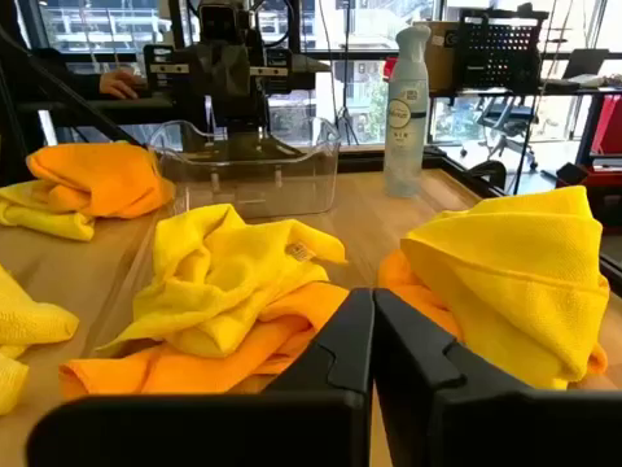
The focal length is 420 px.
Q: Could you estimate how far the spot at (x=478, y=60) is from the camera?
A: approximately 2.288 m
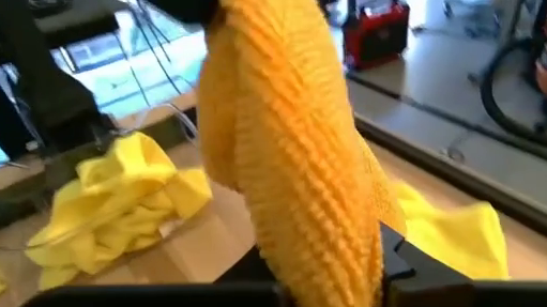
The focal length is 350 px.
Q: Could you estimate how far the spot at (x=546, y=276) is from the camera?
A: approximately 0.327 m
